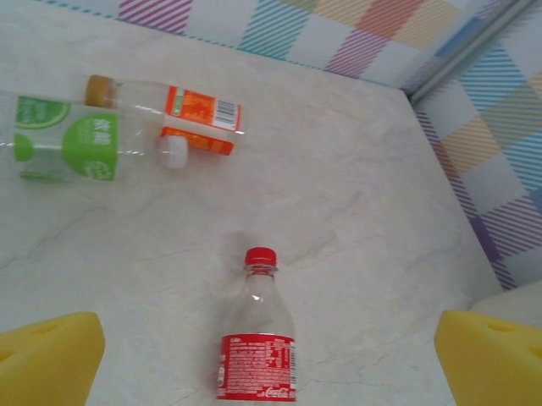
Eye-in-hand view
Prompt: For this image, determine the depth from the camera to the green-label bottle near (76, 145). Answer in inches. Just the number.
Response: 10.4

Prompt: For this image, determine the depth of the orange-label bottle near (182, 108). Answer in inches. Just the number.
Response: 12.9

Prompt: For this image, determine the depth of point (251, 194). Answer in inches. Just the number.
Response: 15.4

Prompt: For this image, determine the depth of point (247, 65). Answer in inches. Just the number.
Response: 19.6

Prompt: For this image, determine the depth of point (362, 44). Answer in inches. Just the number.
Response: 22.8

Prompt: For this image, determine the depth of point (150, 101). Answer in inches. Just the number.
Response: 13.1

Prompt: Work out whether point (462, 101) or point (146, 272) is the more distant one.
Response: point (462, 101)

